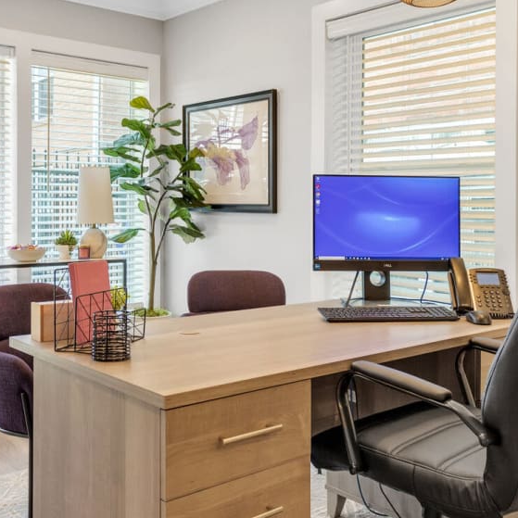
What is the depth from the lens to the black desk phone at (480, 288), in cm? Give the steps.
Edge pixels: (450, 288), (509, 288)
True size across the line of sight ≈ 20.3 cm
Size in the image = 509 - 450 = 59 px
Focal length ≈ 680 px
Distance from the camera = focal length * true size / size in the image = 680 * 20.3 / 59 = 234.0 cm
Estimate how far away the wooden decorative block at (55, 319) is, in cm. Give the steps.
Edge pixels: (60, 299), (60, 346)
True size across the line of sight ≈ 12.5 cm
Size in the image = 346 - 299 = 47 px
Distance from the camera = focal length * true size / size in the image = 680 * 12.5 / 47 = 180.9 cm
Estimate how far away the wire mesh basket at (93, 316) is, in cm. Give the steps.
Edge pixels: (101, 260), (101, 361)
True size across the line of sight ≈ 26.6 cm
Size in the image = 361 - 260 = 101 px
Distance from the camera = focal length * true size / size in the image = 680 * 26.6 / 101 = 179.1 cm
